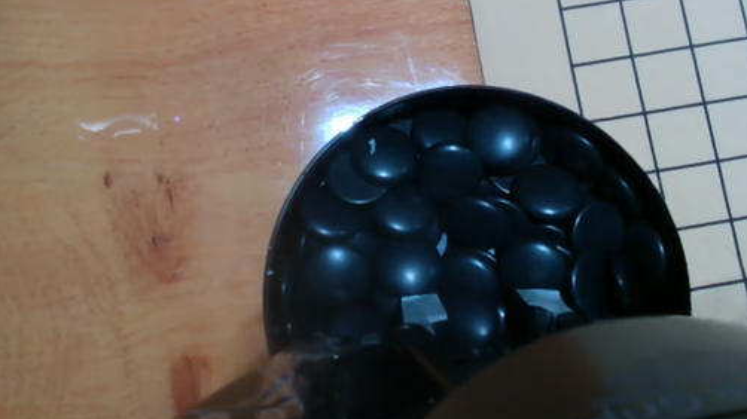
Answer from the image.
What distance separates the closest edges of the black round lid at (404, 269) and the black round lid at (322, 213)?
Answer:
1 centimeter.
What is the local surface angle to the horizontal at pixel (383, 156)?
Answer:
10°.
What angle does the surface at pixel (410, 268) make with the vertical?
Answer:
85°.
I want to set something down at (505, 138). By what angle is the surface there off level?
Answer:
10°.
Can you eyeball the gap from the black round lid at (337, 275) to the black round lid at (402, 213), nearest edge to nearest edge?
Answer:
1 centimeter.
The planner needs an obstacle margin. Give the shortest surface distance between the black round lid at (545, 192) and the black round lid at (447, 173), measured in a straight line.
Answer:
1 centimeter.
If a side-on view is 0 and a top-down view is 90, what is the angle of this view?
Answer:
86°.
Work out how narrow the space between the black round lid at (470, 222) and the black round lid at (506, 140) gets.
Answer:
1 centimeter.
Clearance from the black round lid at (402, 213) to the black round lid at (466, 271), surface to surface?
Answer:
1 centimeter.
